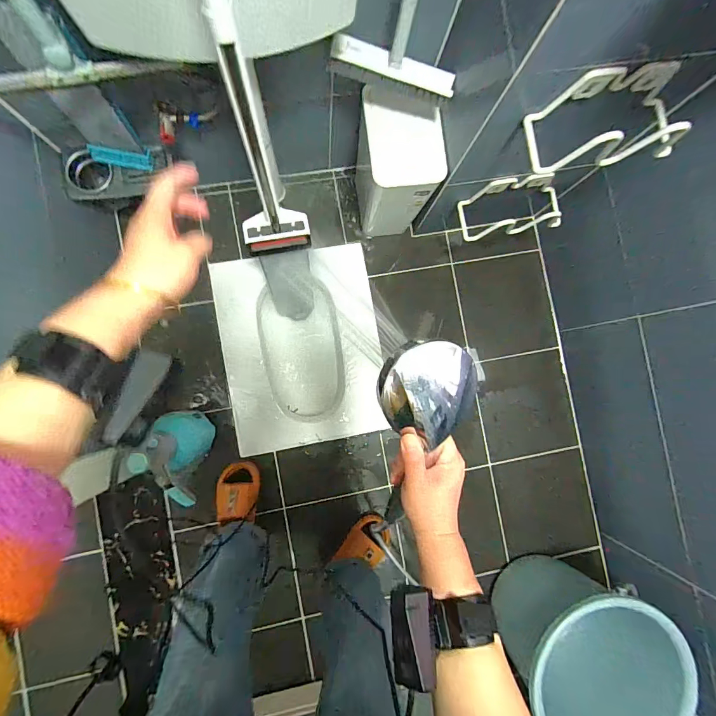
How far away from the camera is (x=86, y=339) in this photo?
0.26m

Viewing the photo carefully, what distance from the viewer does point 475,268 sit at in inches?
47.64

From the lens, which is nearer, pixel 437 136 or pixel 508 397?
pixel 437 136

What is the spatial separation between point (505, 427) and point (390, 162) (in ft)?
2.60

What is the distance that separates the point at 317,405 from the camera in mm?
1158

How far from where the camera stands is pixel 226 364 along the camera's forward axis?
3.455 feet

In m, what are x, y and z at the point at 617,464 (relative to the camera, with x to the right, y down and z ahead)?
(0.683, 0.280, 0.994)

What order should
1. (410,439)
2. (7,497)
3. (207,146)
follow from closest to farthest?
(7,497), (410,439), (207,146)

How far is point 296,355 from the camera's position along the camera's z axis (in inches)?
45.65

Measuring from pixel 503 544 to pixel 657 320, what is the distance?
700 millimetres

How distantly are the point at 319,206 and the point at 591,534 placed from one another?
123.8 centimetres

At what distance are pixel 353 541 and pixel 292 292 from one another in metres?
0.71

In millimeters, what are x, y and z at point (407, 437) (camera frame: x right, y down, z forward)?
(44, 72, 340)

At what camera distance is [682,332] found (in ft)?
2.51

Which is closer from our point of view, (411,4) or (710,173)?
(411,4)

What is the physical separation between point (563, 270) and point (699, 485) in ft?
1.96

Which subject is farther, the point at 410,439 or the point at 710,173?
the point at 710,173

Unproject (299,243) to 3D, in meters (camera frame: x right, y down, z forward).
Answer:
(-0.123, -0.243, 0.801)

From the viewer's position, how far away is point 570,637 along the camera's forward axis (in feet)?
3.03

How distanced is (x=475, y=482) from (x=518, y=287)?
1.959ft

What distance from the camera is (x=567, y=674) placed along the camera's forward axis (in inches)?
35.91

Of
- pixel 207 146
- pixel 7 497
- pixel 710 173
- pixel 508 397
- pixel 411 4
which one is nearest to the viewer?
pixel 7 497

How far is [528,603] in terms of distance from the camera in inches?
37.93
